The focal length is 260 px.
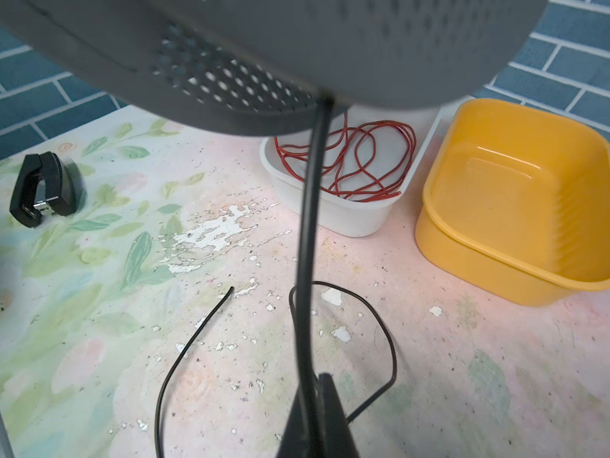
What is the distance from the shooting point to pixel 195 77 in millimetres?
80

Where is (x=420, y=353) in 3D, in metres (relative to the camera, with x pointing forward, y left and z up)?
(0.221, -0.102, -0.103)

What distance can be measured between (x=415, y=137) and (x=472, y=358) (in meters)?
0.28

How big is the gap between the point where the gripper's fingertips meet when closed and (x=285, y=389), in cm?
13.7

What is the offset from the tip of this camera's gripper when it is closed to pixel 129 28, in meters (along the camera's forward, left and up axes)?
(-0.022, 0.047, 0.102)

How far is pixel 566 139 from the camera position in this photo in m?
0.31

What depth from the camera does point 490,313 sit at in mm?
240

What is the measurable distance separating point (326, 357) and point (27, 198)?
0.38 metres

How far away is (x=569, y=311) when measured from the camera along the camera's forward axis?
0.24m

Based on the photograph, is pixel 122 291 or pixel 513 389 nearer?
pixel 513 389

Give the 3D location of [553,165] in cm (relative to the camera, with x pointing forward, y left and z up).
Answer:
(32.9, -32.5, 7.8)

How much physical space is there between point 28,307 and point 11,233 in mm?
112

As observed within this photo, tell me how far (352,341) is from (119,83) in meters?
0.23

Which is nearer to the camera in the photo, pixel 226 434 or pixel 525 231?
pixel 226 434

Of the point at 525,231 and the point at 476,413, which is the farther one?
the point at 525,231

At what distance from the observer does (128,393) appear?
211 millimetres

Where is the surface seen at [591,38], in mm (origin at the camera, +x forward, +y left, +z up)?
(365, -409, 255)

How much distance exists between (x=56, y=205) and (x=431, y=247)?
418 millimetres

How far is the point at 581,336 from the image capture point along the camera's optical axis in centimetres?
22.5

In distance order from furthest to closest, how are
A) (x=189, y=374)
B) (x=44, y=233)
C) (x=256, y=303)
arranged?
1. (x=44, y=233)
2. (x=256, y=303)
3. (x=189, y=374)

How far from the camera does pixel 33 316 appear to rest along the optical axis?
25.2 centimetres

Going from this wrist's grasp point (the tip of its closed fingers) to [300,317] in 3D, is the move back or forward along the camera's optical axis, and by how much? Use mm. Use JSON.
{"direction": "back", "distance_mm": 27}

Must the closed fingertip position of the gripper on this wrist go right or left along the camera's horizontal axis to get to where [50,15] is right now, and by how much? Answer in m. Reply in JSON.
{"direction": "left", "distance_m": 0.060}

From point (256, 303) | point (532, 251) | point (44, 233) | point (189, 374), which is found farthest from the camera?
point (44, 233)

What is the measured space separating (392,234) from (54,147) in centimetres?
50.4

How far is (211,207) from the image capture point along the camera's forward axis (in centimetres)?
32.8

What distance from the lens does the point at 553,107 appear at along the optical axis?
43.1 centimetres
